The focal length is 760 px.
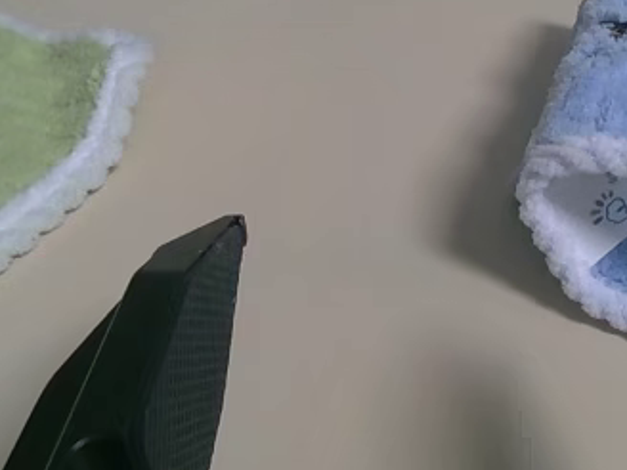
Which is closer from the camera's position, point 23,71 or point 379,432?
point 379,432

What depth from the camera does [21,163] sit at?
8.41 inches

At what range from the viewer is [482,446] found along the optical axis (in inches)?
6.66

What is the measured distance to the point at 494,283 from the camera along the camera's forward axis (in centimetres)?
20.2

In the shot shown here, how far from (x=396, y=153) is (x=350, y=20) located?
8.2 centimetres

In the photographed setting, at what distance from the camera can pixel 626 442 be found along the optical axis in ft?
0.561

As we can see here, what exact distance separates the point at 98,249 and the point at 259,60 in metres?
0.101

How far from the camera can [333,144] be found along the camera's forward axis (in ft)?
0.790

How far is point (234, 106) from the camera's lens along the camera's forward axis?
25.0 cm

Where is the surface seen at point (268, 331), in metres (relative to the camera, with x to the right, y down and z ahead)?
(-0.010, 0.023, 0.187)

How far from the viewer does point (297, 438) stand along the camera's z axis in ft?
0.551

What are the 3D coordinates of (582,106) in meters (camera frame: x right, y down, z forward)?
(0.066, -0.032, 0.178)

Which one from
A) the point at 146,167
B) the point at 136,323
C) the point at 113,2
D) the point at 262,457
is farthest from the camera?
the point at 113,2

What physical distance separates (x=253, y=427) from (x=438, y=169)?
10.5 cm

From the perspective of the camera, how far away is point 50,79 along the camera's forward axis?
243mm

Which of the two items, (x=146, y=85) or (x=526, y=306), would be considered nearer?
(x=526, y=306)

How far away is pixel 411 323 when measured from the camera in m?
0.192

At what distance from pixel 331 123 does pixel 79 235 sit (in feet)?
0.288

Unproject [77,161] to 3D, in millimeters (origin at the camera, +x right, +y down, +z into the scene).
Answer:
(-63, -20, 211)

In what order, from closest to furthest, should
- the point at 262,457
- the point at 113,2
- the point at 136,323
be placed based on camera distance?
1. the point at 136,323
2. the point at 262,457
3. the point at 113,2

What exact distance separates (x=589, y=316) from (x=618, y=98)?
58mm

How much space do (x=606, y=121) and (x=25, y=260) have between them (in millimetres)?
147

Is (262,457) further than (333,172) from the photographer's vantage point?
No
